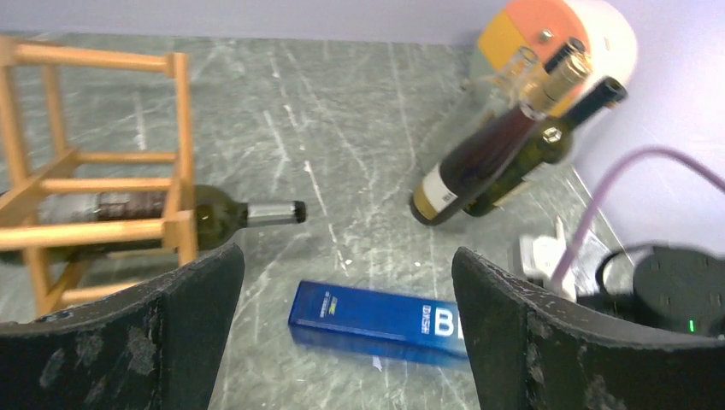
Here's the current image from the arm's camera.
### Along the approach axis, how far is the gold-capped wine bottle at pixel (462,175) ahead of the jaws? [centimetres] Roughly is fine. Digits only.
27

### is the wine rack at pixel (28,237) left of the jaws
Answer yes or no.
Yes

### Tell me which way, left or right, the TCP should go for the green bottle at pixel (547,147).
right

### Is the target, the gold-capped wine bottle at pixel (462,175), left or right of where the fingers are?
right

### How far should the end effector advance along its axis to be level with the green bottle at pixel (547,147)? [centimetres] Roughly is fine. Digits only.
30

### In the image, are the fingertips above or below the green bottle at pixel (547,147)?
Below

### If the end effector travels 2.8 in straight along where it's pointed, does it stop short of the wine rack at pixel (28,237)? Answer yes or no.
No

